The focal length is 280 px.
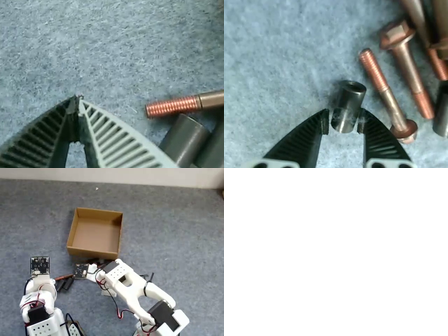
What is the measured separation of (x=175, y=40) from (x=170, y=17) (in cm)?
1.5

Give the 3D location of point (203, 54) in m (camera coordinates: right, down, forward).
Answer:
(0.052, -0.017, 0.165)

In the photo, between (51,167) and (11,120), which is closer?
(51,167)

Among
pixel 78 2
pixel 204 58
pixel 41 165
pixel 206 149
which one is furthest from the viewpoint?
pixel 78 2

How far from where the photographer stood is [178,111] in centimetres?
15.3

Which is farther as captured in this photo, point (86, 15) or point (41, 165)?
point (86, 15)

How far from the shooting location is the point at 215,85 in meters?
0.160

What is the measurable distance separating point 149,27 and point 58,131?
0.093 m

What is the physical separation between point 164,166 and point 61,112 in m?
0.052

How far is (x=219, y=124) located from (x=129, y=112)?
47 mm

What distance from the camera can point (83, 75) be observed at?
17.4 cm

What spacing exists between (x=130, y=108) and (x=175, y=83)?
29mm

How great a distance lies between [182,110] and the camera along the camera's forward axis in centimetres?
15.3

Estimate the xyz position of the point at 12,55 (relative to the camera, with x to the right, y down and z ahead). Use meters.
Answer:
(-0.066, -0.019, 0.186)

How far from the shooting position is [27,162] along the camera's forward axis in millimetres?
91

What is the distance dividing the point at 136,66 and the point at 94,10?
0.048 m

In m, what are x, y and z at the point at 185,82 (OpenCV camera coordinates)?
(0.041, -0.001, 0.163)

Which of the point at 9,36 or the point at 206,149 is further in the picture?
the point at 9,36

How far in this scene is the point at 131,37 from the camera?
0.174 m

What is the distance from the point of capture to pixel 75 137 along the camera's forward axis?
0.125 m

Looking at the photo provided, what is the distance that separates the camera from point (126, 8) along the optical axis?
0.180 m

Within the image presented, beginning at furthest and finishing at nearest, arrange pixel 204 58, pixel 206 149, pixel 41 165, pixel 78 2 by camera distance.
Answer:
pixel 78 2, pixel 204 58, pixel 206 149, pixel 41 165

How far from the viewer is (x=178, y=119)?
0.147 m
